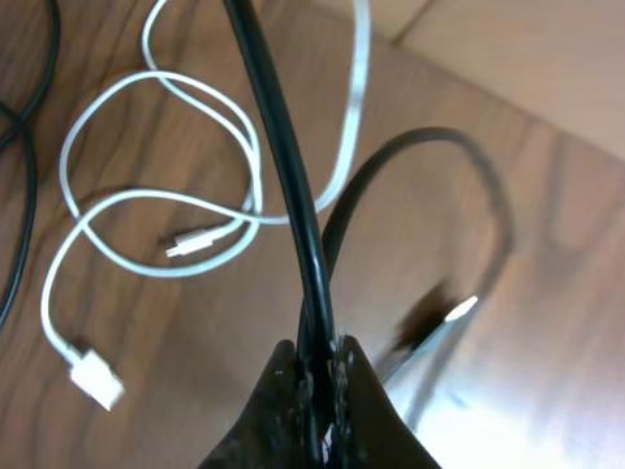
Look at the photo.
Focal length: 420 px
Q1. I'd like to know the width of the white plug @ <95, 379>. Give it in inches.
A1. ~0.6 in

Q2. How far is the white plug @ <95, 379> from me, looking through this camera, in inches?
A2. ~8.3 in

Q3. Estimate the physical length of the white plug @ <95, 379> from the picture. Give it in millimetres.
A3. ~27 mm

